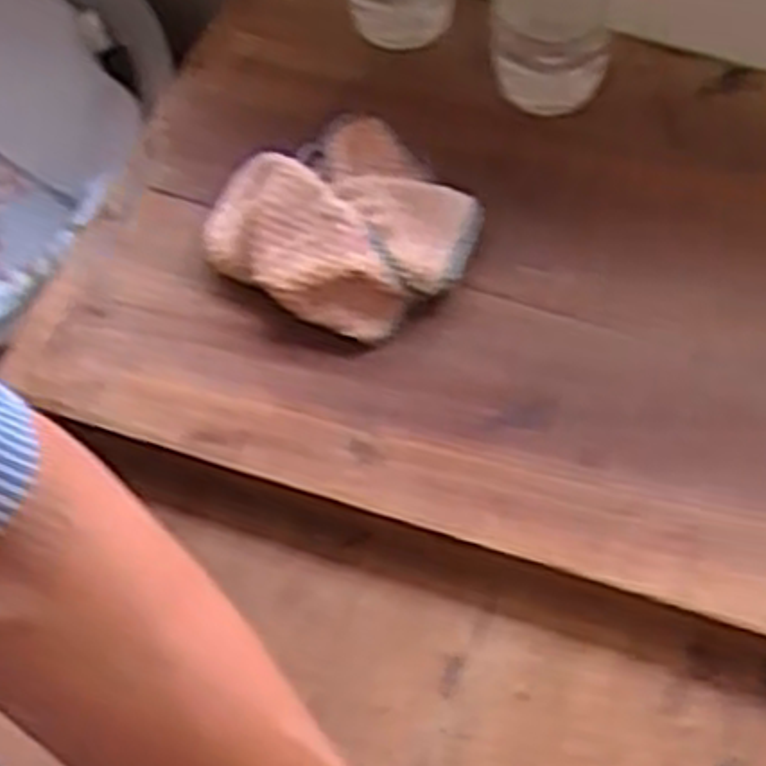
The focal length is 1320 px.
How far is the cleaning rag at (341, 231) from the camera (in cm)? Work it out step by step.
Edge pixels: (253, 156), (427, 301)
True size: about 11.9 cm
Size in pixels = sqrt((427 - 253)^2 + (301 - 156)^2) = 226 px
Depth = focal length * true size / size in pixels = 1320 * 11.9 / 226 = 69.5 cm
